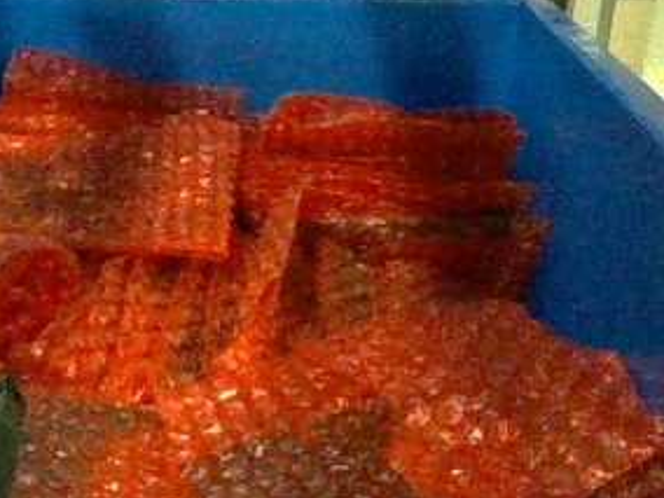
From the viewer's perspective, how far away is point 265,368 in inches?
12.70

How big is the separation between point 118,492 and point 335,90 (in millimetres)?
348

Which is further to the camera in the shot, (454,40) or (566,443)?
(454,40)

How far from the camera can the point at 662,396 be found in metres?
0.30

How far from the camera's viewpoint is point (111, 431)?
295 mm

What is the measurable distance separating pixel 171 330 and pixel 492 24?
296mm

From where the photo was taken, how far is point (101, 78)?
1.710 feet

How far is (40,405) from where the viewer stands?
0.30 metres

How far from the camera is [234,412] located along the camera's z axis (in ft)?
0.99

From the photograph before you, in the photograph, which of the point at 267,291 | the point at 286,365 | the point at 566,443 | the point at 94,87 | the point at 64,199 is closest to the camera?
the point at 566,443

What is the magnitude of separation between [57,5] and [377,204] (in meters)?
0.23

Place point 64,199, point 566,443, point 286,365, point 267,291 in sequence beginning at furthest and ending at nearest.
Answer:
point 64,199 > point 267,291 > point 286,365 > point 566,443

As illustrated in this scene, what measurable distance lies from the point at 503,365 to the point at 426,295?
0.419ft

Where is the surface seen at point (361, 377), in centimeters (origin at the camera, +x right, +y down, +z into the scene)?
(0.9, 4.2, 30.9)

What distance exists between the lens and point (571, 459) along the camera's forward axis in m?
0.27

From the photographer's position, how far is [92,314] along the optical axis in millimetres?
353

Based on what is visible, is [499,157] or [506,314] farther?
[499,157]

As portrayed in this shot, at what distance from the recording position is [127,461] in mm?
284

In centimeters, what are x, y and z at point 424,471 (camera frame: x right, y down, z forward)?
(2.6, 6.3, 27.1)

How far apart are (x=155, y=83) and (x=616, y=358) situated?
306mm

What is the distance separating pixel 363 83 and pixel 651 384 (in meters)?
0.31

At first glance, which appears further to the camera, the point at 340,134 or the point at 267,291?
the point at 340,134

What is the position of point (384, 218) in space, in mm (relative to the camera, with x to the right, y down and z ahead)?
(26, -16, 472)
